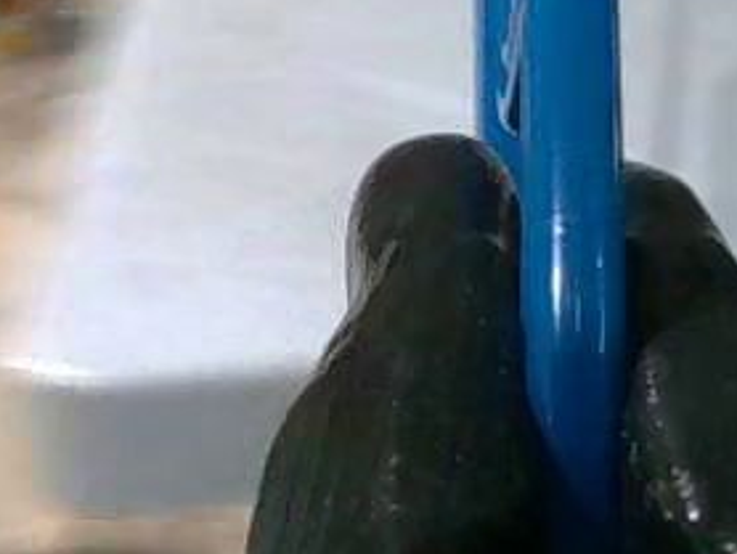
The depth at pixel (725,369) is 0.063 m.
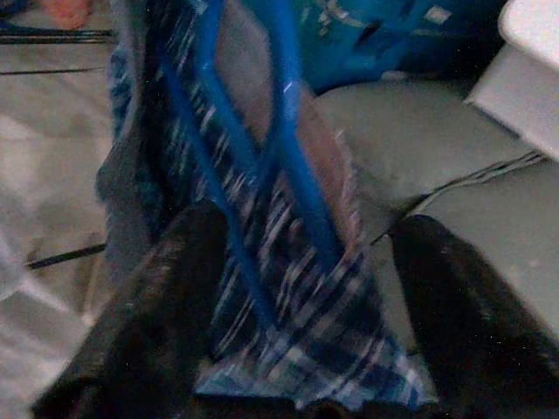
The depth at pixel (404,120) is 0.467 m.
